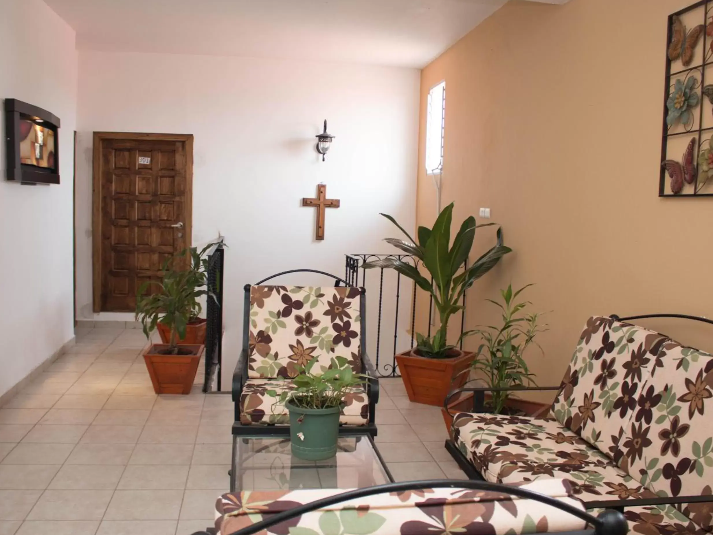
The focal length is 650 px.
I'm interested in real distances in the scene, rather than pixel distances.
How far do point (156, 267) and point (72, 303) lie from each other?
1.12 metres

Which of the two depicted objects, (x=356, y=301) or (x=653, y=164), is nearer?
(x=653, y=164)

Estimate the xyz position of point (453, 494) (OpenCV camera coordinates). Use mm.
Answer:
(183, 426, 1228)

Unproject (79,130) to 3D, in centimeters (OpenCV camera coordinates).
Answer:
(-293, -144, 682)

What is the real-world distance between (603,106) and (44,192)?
4152 mm

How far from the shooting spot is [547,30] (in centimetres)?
411

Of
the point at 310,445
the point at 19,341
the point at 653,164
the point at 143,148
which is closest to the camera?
the point at 310,445

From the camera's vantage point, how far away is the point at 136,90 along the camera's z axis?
22.4 ft

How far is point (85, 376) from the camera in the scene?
5045 mm

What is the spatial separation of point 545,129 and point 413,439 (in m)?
2.10

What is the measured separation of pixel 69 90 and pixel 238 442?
488 centimetres

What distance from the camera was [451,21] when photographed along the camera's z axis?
5295 mm

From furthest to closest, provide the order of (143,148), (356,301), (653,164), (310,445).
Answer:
(143,148)
(356,301)
(653,164)
(310,445)

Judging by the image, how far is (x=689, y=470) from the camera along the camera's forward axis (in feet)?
6.88

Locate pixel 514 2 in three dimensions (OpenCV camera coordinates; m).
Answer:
(1.12, -1.87, 4.61)

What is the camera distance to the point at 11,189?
437 cm

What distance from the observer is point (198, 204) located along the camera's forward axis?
698 centimetres

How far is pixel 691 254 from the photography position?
271cm

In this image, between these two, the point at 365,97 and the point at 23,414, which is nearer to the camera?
the point at 23,414

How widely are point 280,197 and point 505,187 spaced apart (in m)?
3.04

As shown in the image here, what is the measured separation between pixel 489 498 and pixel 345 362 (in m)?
1.79

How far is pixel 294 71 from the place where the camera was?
23.0ft

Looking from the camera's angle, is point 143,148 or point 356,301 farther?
point 143,148
